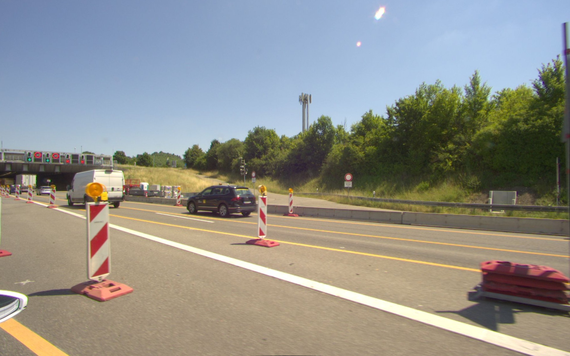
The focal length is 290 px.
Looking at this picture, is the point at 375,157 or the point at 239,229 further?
the point at 375,157

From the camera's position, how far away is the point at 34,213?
16.1 metres

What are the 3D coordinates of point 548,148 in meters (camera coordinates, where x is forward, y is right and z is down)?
(20.86, 18.84, -2.40)

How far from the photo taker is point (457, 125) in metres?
28.2

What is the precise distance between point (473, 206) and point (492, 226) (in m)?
8.09

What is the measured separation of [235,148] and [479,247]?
72.1 meters

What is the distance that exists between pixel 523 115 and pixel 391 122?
16.4 meters

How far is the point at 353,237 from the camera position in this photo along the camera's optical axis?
30.4 feet

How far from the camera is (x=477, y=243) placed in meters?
8.51

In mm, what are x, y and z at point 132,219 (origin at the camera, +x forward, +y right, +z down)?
(13500, -7061, 1624)

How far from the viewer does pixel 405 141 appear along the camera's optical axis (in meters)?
33.0

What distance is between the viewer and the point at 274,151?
60.4 m

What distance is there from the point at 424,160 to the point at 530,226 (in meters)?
20.1

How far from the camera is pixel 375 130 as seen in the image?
42.9 m

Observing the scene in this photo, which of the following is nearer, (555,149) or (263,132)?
(555,149)

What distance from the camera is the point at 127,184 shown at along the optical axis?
20.1 m

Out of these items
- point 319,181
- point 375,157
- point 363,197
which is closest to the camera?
point 363,197

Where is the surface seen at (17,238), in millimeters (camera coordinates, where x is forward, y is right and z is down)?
(8523, -7832, 1560)

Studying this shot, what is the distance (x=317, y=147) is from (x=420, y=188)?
2424 cm

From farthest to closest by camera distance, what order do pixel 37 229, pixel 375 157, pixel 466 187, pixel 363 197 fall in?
pixel 375 157, pixel 363 197, pixel 466 187, pixel 37 229

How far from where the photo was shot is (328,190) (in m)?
41.0

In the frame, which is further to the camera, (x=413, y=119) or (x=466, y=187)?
(x=413, y=119)

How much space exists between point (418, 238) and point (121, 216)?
44.4 feet
